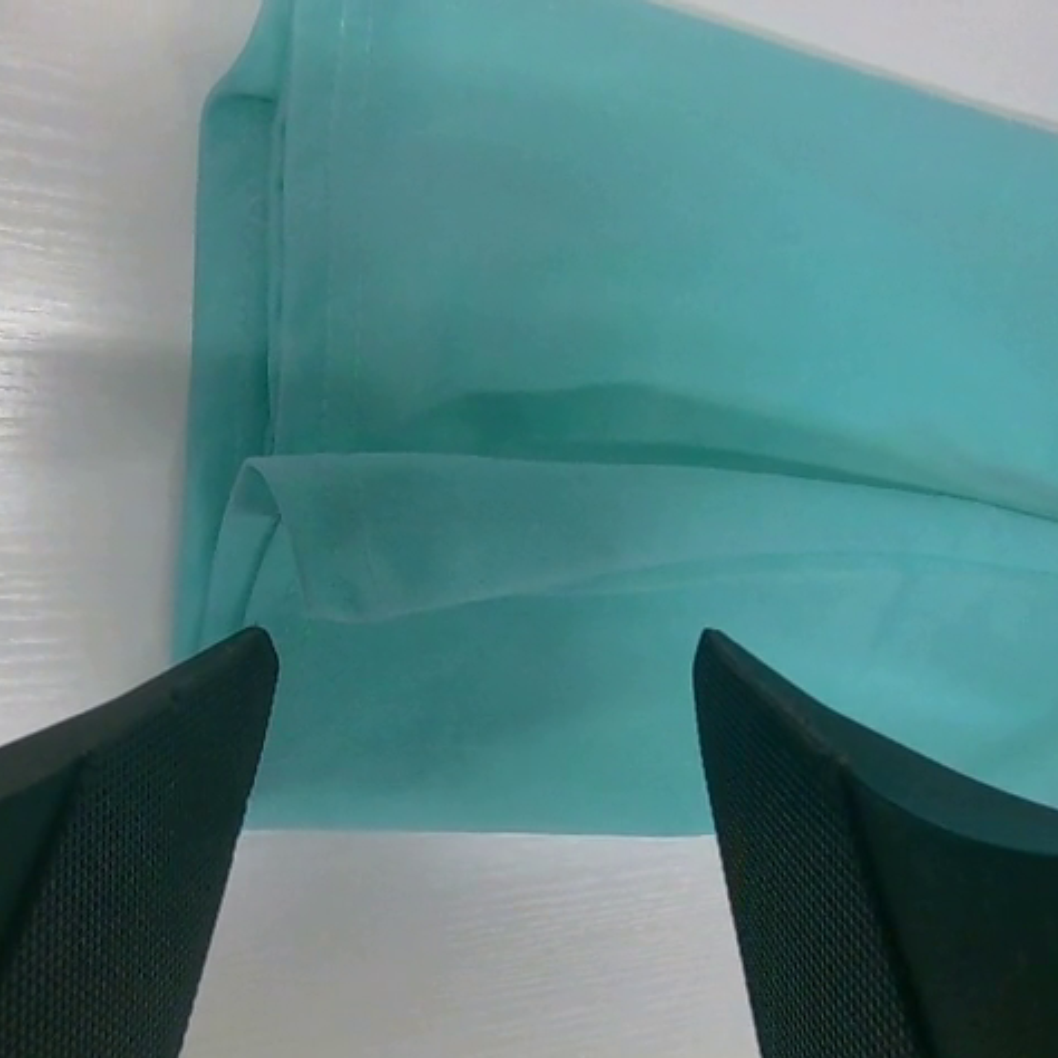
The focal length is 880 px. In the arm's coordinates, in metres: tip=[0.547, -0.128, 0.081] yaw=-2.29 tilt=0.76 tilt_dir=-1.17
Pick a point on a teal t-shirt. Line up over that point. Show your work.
Teal t-shirt: at (693, 402)
Spot straight below the gripper: (422, 592)
Error right in the picture ~ 0.075 m
Error up in the picture ~ 0.036 m
Picture right, in the arm's axes = (cos(yaw), sin(yaw)) = (cos(-2.29), sin(-2.29)) = (-0.659, -0.752)
Picture up, in the arm's axes = (-sin(yaw), cos(yaw)) = (0.752, -0.659)
Move = error right * picture right + error up * picture up = 0.075 * (-0.659, -0.752) + 0.036 * (0.752, -0.659) = (-0.022, -0.080) m
Target = tip + move = (0.547, -0.128) + (-0.022, -0.080) = (0.525, -0.208) m
Distance to move = sqrt((-0.022)**2 + (-0.080)**2) = 0.083 m
Lined up to begin with (within 0.02 m)? 0.083 >= 0.02, so no
